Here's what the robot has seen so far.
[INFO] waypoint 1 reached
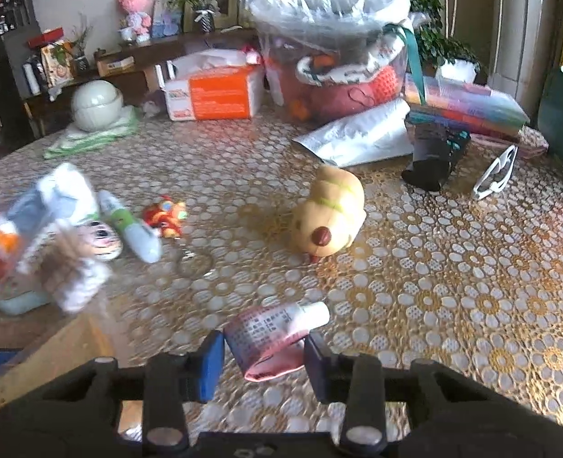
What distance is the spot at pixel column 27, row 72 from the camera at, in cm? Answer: 173.5 centimetres
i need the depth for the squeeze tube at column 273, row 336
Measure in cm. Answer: 13.4 centimetres
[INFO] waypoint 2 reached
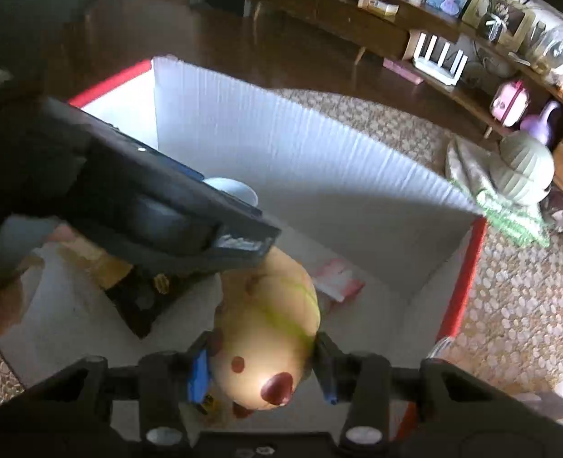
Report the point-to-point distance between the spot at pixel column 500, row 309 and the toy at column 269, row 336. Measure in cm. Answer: 27.1 centimetres
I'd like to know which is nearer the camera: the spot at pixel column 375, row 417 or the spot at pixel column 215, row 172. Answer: The spot at pixel column 375, row 417
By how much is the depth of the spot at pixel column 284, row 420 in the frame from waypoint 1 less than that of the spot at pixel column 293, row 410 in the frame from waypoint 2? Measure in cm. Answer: 3.2 centimetres
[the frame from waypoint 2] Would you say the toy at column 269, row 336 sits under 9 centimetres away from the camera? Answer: No
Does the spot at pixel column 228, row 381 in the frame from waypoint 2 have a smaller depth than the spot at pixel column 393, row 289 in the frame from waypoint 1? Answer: Yes
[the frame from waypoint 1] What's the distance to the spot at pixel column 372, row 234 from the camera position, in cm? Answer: 27.3 centimetres
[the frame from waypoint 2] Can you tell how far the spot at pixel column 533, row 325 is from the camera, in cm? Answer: 26.4 centimetres
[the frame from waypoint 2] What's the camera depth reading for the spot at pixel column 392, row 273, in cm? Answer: 25.0 centimetres
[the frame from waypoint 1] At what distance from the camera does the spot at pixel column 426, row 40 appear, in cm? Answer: 121.7 centimetres
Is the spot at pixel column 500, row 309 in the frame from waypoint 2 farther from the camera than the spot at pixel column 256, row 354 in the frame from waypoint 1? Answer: Yes
